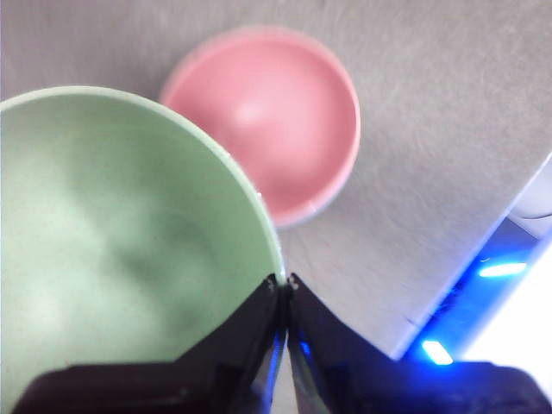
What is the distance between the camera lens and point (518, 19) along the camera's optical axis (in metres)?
0.365

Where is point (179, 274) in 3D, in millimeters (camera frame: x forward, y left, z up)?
(182, 48, -31)

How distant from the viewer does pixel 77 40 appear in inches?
16.63

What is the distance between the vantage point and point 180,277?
18.2 cm

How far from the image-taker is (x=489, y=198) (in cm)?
34.7

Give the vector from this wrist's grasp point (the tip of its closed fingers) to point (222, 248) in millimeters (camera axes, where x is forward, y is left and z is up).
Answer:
(41, 27, 8)

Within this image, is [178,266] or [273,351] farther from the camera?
[178,266]

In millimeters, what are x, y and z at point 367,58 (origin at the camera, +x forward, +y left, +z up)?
(378, -82, 144)

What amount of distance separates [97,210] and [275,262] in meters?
0.094

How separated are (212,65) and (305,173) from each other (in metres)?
0.116

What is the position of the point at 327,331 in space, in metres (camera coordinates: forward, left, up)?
(0.091, -0.010, -0.029)

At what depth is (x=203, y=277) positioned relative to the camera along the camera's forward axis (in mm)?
180

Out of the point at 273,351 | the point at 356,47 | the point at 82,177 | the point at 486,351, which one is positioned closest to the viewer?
the point at 273,351

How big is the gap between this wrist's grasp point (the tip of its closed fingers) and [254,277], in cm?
2.9

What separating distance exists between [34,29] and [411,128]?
0.417 metres

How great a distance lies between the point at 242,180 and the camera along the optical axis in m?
0.139

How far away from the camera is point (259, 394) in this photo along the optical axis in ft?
0.301

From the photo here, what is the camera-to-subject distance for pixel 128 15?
41.9 centimetres

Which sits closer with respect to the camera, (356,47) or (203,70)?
(203,70)

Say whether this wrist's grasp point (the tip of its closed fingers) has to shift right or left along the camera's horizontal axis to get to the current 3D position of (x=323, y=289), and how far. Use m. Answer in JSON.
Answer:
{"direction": "right", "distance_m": 0.037}

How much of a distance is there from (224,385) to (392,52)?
1.242ft

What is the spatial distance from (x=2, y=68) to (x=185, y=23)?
210mm

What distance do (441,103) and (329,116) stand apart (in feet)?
0.380

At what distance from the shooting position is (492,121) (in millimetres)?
356

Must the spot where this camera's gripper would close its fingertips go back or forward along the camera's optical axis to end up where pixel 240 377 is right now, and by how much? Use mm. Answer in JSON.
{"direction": "back", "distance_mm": 60}

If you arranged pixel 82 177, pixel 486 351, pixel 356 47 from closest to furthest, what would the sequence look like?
pixel 82 177
pixel 486 351
pixel 356 47

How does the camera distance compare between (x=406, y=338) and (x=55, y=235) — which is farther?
(x=406, y=338)
